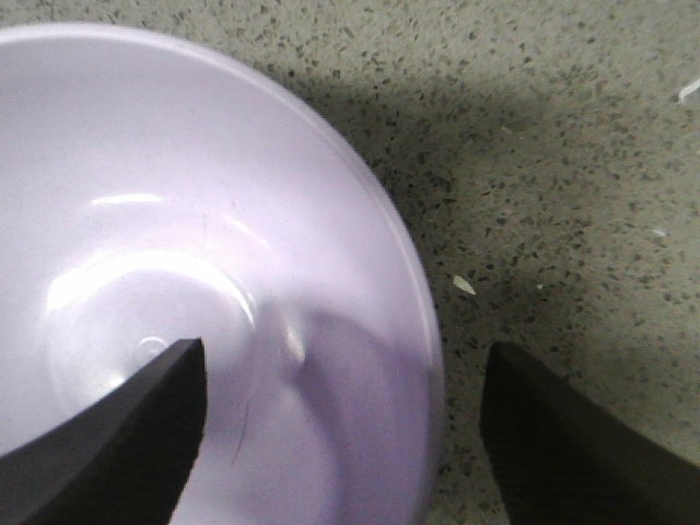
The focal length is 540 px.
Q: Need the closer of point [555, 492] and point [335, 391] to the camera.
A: point [555, 492]
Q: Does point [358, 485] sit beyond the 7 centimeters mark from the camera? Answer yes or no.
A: yes
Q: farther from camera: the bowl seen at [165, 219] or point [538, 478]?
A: bowl seen at [165, 219]
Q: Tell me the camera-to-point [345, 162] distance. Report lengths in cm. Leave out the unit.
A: 11.1
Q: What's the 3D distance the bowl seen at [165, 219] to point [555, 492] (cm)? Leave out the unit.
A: 11.5
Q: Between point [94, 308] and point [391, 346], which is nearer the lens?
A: point [391, 346]
